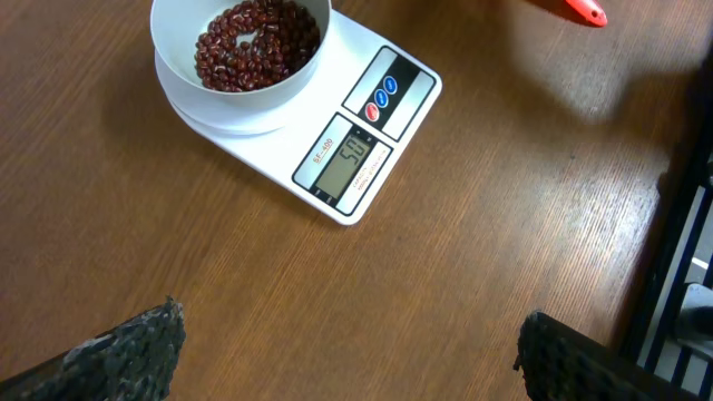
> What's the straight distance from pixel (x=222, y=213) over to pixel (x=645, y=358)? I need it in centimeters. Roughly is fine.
34
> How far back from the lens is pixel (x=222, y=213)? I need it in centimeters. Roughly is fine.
30
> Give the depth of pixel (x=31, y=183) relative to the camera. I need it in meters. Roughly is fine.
0.30
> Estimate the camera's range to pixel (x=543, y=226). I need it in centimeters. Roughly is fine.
30
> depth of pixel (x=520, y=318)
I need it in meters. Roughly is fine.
0.28
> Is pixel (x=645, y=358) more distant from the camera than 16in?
No.
